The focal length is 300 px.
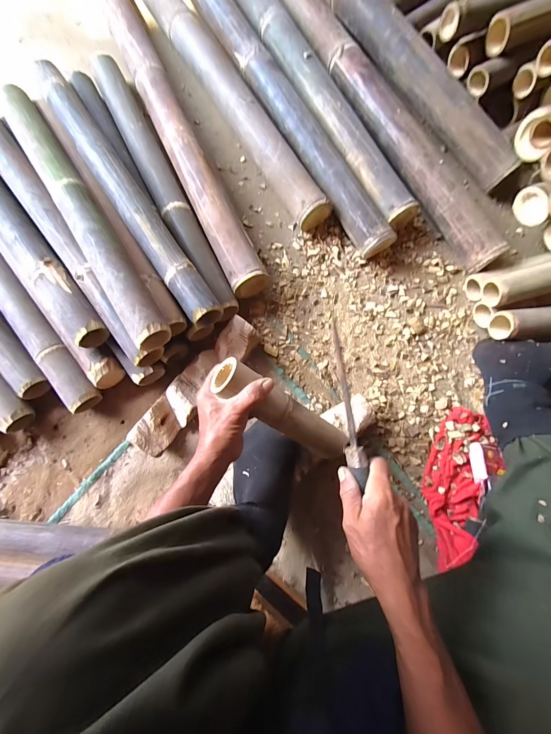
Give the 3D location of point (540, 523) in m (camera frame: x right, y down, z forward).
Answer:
(0.348, 0.206, 0.395)

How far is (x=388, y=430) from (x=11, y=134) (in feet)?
3.097

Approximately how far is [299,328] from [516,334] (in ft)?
1.298

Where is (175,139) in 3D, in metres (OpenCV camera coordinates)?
(-0.204, -0.467, 0.615)

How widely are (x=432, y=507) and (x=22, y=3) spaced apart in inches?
60.96

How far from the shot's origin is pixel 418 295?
0.636 metres

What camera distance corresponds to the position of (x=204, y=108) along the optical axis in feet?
2.355

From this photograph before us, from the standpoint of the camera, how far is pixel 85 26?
748mm

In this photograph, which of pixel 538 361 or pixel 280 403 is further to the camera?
pixel 538 361

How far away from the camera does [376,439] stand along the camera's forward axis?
574 millimetres

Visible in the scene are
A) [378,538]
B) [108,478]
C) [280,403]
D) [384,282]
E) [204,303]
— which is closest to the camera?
[378,538]

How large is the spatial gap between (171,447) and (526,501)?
0.578 meters

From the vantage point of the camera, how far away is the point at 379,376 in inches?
24.10

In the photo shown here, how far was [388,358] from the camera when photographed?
61.9 centimetres

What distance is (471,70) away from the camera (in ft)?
2.002

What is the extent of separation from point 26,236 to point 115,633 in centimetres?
67.4

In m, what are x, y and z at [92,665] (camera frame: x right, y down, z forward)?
(-0.072, 0.117, 0.118)

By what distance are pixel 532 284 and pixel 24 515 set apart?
101.9cm

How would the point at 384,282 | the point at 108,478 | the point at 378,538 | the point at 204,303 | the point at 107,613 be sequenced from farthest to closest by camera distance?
the point at 384,282 → the point at 108,478 → the point at 204,303 → the point at 378,538 → the point at 107,613

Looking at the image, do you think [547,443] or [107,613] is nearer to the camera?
[107,613]

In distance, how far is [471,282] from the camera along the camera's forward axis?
0.627 metres

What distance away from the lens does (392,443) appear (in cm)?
58.8

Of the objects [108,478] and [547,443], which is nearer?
[547,443]
